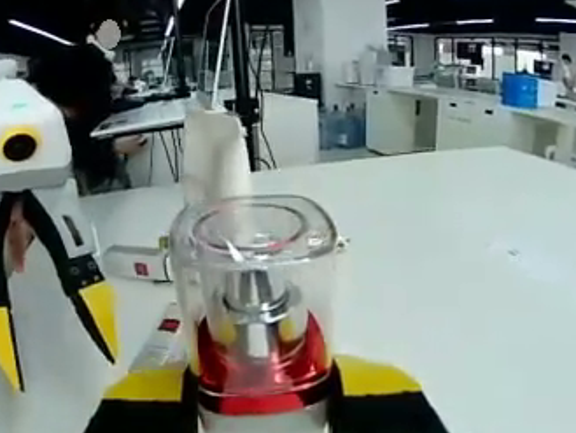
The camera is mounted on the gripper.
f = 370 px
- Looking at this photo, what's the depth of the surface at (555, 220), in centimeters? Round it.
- About 47 cm
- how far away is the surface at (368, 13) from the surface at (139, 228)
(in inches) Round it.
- About 189 in
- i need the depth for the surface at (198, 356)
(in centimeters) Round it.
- About 9 cm
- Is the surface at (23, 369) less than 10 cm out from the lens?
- No
